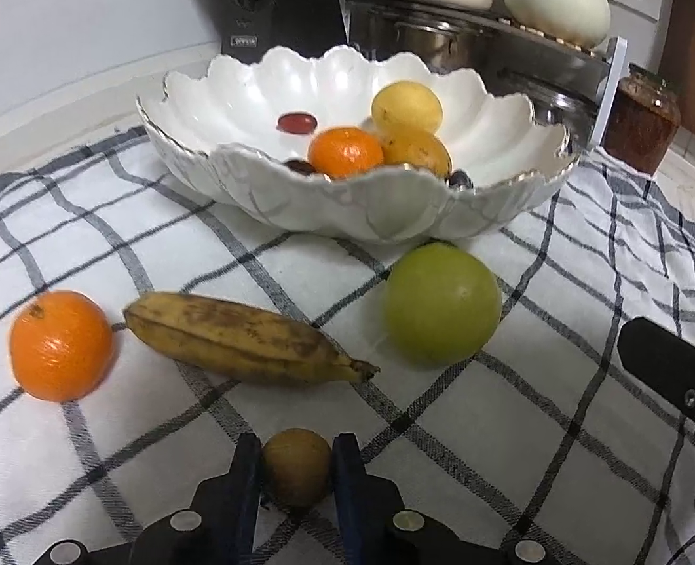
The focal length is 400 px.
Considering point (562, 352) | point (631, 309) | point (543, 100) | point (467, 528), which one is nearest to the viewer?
point (467, 528)

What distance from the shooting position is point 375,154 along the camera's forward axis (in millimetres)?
239

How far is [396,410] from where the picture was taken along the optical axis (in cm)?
15.1

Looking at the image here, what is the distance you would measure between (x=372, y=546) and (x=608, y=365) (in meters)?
0.179

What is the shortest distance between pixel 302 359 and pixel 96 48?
0.441m

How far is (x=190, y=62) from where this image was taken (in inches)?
16.99

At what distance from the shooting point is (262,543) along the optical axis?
0.107 metres

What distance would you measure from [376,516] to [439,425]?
3.12 inches

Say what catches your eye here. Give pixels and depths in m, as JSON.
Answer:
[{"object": "spotted banana", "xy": [245, 339], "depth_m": 0.139}, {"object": "scalloped white bowl", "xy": [366, 205], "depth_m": 0.164}, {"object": "checked cloth", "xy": [531, 435], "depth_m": 0.147}, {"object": "small brown fruit", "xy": [298, 467], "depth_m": 0.102}, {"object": "orange", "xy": [61, 345], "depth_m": 0.122}, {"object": "green apple", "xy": [442, 303], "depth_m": 0.145}]

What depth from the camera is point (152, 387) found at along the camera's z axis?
0.146 m

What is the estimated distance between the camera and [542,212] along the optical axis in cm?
28.8

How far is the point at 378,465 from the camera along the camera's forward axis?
0.133 m

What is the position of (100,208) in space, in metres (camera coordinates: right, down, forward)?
(-0.170, -0.058, 0.243)

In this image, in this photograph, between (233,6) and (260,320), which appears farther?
(233,6)

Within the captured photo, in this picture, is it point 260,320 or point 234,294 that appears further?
point 234,294

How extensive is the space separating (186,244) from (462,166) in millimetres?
217

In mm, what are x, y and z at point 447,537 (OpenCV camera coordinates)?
(21, 49, 66)

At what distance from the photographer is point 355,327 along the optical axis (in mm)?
181
